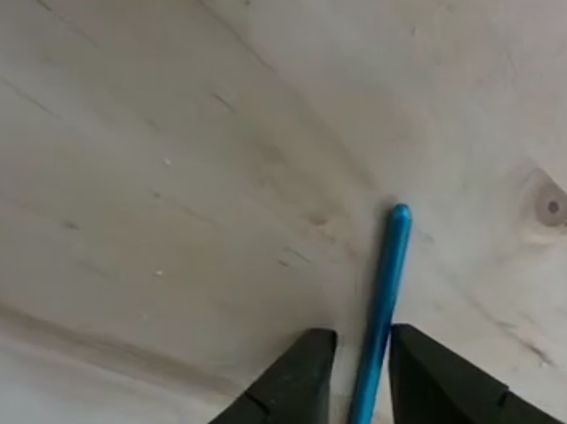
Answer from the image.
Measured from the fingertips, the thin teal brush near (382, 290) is 13 mm away.
